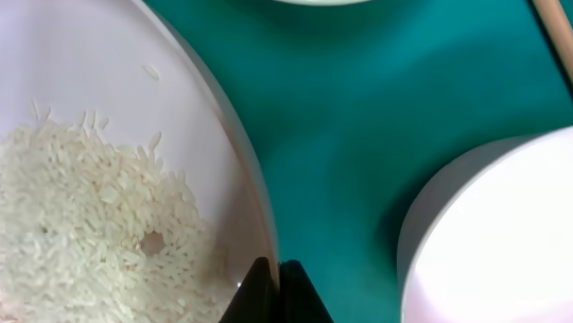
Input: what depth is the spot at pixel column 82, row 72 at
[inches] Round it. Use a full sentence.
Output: The spot at pixel column 82, row 72 lies at roughly 5 in from the camera.
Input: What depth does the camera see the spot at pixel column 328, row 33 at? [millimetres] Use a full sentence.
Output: Looking through the camera, the spot at pixel column 328, row 33 is about 141 mm away.
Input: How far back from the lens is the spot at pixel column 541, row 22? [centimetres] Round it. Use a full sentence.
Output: The spot at pixel column 541, row 22 lies at roughly 14 cm from the camera.
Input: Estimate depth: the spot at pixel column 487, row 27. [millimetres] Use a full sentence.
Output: Looking through the camera, the spot at pixel column 487, row 27 is about 137 mm away.
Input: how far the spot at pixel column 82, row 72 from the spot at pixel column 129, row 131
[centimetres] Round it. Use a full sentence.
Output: Going straight from the spot at pixel column 82, row 72 to the spot at pixel column 129, row 131 covers 3 cm.
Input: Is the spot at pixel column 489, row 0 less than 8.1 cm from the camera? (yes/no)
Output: no
